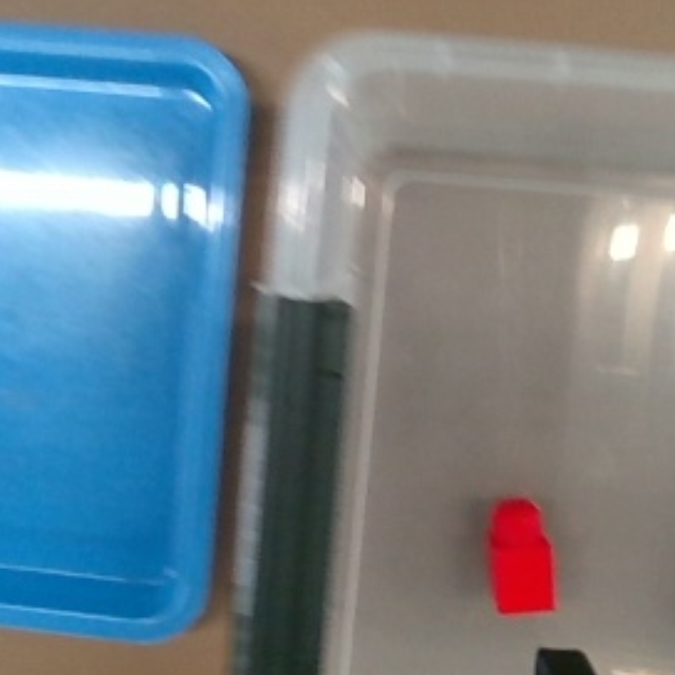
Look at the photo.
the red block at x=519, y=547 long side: 2.3 inches
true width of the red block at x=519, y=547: 1.3 inches
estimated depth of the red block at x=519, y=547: 20.1 inches
